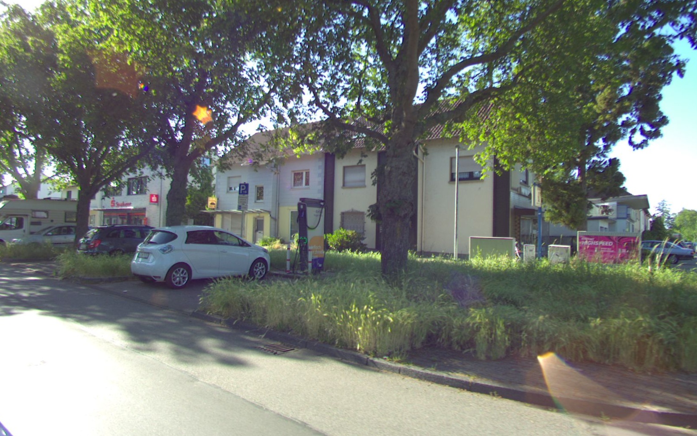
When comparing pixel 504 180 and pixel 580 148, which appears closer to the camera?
pixel 580 148

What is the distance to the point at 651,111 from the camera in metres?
17.0

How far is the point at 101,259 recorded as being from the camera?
13.6 metres

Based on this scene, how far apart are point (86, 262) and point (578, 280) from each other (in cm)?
1258

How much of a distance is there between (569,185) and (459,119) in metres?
10.7

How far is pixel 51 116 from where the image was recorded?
16819mm

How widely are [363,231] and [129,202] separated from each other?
98.8ft

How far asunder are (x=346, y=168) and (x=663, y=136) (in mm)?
16442

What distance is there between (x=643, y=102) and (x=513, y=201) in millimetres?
6973

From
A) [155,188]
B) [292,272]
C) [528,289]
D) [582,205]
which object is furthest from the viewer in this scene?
[155,188]

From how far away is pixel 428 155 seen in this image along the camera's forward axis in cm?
2471

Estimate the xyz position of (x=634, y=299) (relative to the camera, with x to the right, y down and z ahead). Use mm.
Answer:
(4875, 1358, 7585)

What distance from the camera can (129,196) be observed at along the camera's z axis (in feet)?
146

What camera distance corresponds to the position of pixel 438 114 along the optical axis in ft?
31.7

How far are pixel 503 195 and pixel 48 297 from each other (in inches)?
775

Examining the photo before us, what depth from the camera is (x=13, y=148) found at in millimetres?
23115

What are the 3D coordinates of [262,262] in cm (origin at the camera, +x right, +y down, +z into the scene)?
(-254, 128, 1248)

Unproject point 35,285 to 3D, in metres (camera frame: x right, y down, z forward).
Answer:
(-7.99, 1.67, 10.47)

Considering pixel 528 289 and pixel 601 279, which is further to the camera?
pixel 601 279

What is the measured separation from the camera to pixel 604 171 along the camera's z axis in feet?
58.3

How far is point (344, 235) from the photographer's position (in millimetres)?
25017

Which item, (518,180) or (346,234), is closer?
(518,180)

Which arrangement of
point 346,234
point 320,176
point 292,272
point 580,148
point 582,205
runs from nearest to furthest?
point 580,148, point 292,272, point 582,205, point 346,234, point 320,176
